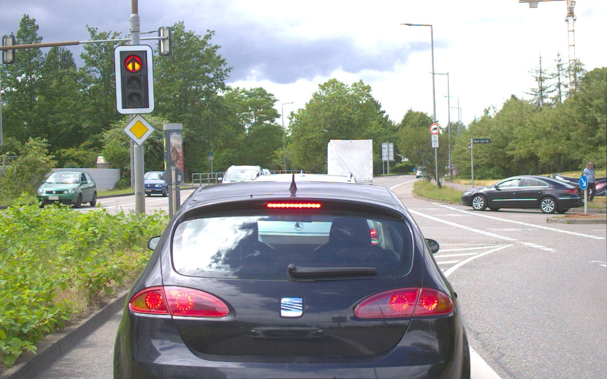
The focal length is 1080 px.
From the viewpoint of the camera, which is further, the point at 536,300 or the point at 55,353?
the point at 536,300

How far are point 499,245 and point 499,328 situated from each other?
11556 millimetres

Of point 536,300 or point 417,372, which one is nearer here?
point 417,372

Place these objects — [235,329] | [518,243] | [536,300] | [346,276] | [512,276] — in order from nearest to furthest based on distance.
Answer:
1. [235,329]
2. [346,276]
3. [536,300]
4. [512,276]
5. [518,243]

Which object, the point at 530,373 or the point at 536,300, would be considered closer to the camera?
the point at 530,373

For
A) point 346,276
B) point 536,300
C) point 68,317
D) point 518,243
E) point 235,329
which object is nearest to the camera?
point 235,329

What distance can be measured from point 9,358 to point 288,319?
2.90m

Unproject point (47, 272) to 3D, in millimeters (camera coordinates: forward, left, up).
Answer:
(10912, 2556, -866)

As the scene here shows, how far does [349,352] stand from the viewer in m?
4.75

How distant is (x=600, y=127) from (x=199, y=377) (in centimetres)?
5205

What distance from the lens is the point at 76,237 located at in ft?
50.0

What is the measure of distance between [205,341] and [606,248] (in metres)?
17.6

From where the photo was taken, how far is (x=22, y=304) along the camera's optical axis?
8128mm

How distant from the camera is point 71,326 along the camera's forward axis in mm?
9275

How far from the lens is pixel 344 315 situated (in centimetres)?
482

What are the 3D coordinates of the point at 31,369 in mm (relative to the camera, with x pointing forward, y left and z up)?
(7620, 1898, -1290)

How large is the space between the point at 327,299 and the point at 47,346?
4.26 metres

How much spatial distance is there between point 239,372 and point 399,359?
72 centimetres

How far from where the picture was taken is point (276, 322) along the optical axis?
4764 mm

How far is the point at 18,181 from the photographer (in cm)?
6551

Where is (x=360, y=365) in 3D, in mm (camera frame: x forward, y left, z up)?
(4754, -258, -783)

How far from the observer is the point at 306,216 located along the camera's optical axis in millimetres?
5234

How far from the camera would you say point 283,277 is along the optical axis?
5423 mm
